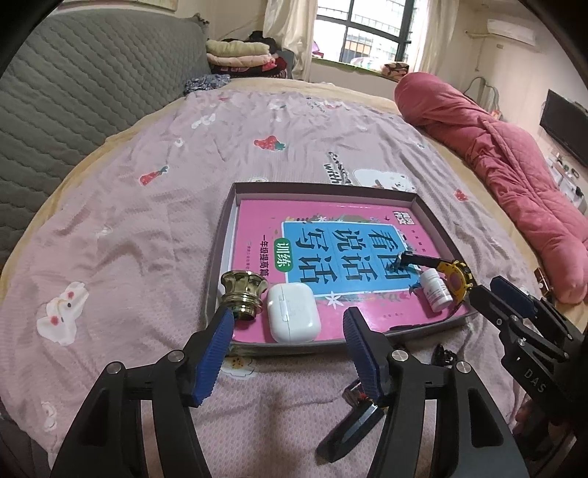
Sweeping a ruler's edge bottom-to-top across the picture, which object does it meet first, the white pill bottle seen at (435, 292) or the dark tube?
1) the dark tube 2) the white pill bottle
Answer: 1)
Looking at a see-through print of this image from the printed side, is the white pill bottle seen at (435, 292) to the right or left of the gold knob?
1) left 2) right
Answer: 2)
Is the x-value of the gold knob larger than that of the white pill bottle seen at (435, 292) in the image?
1) no 2) yes
Answer: 1)
When a scanner sweeps this picture from top to bottom, does it reach the dark tube later than the gold knob?
1) yes 2) no
Answer: 1)
If a tracker's offset is estimated x minus true x (rightward positive), and it put the estimate on the yellow-and-black watch when the truth was the dark tube, is the offset positive or negative?
1) positive 2) negative
Answer: 1)
Where should a robot be, right or left of the yellow-and-black watch, to pull it away from the side edge of the picture it's nearest?
1) left 2) right
Answer: 1)
